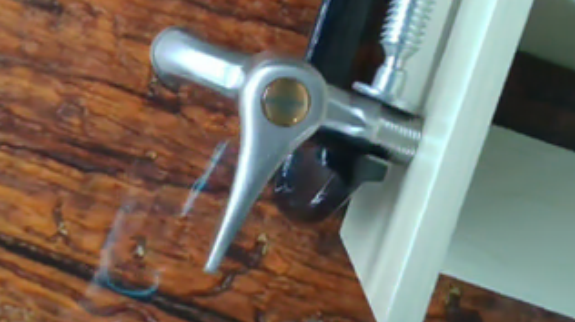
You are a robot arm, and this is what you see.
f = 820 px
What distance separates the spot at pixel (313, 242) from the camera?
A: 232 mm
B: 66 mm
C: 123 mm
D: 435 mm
D
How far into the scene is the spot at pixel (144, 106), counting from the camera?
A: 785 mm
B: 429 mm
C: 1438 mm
B
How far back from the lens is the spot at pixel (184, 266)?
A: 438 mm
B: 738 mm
A
